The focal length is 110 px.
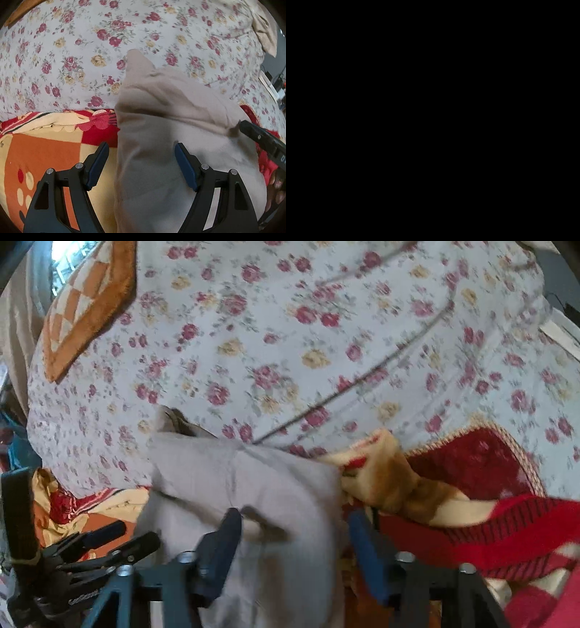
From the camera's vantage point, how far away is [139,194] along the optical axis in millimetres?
92

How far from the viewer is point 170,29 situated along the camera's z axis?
178 millimetres

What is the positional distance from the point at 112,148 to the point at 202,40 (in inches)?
12.74

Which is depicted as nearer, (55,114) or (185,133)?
(185,133)

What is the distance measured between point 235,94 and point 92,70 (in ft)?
1.446

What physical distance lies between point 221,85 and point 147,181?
31.4 centimetres

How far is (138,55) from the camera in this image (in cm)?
17.9

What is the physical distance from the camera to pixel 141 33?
171 millimetres

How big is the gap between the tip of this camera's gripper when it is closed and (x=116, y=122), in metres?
0.108

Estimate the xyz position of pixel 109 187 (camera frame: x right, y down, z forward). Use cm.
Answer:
(-4.8, 10.4, 13.6)

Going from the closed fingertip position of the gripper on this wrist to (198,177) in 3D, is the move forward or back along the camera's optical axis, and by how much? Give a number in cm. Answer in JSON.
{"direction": "back", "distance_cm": 6.7}

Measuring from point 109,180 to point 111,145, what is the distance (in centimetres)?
6.5

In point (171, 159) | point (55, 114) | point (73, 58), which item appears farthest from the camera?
point (55, 114)

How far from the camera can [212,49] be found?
209 mm

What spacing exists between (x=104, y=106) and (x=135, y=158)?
0.143 metres

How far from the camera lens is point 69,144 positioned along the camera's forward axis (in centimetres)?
17.3

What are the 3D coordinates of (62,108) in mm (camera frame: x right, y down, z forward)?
(-176, -20, 200)

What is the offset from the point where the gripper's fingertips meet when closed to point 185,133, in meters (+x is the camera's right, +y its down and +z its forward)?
(0.058, -0.014, 0.005)

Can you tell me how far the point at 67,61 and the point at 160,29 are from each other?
19.7 centimetres

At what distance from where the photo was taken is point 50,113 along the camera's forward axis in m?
0.193

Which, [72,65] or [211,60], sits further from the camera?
[211,60]

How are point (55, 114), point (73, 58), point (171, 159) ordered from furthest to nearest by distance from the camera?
point (55, 114)
point (73, 58)
point (171, 159)

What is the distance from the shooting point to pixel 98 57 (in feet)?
0.555

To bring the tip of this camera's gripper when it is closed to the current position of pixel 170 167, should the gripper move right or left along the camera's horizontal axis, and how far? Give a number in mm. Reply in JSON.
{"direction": "right", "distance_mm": 32}

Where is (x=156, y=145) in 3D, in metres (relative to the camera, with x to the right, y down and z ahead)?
(0.016, 0.032, 0.124)

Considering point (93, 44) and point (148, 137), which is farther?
point (93, 44)

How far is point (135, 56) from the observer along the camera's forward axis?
7.03 inches
